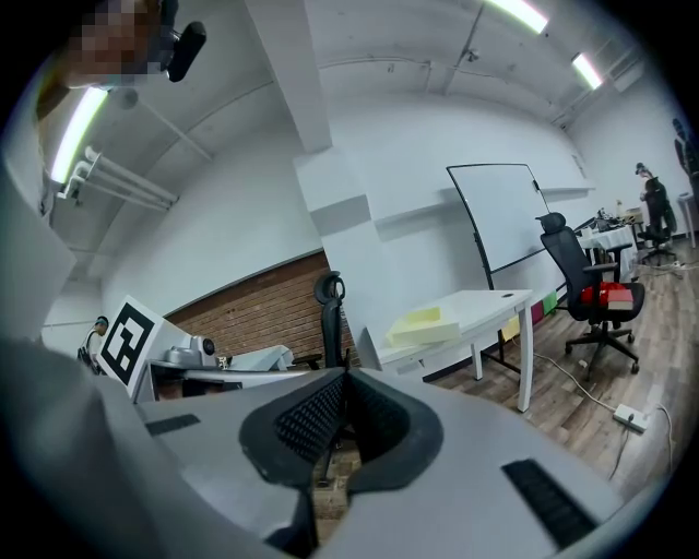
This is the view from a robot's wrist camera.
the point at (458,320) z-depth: 0.615 m
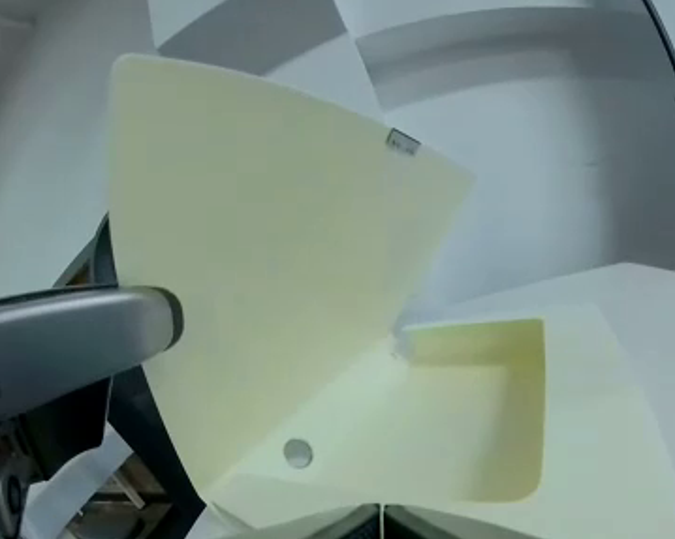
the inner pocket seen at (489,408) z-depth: 0.219 m
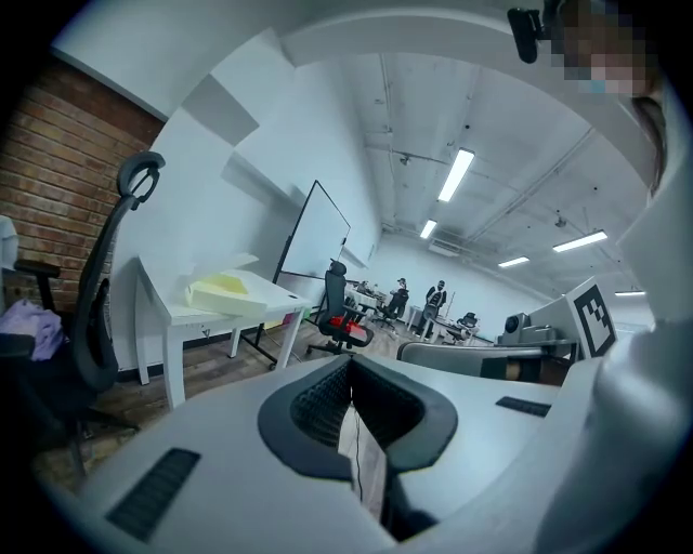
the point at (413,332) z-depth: 4.473 m
